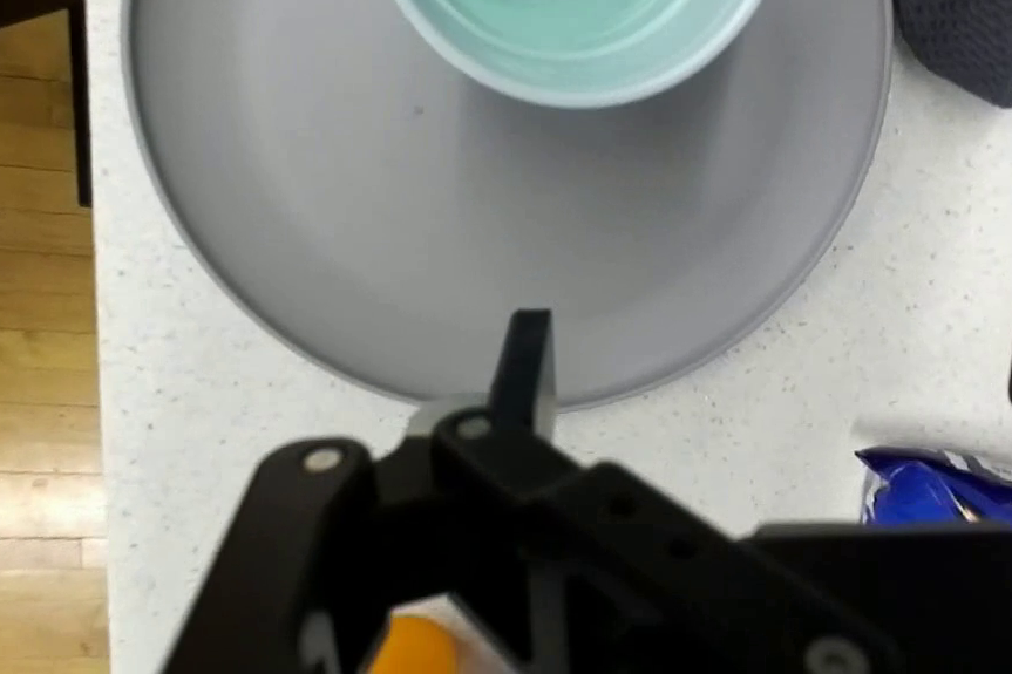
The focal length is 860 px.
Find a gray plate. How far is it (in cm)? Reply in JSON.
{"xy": [335, 204], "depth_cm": 31.3}
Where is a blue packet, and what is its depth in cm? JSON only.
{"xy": [969, 496], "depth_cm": 37.7}
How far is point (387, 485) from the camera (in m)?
0.111
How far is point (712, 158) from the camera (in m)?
0.336
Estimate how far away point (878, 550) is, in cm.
9.0
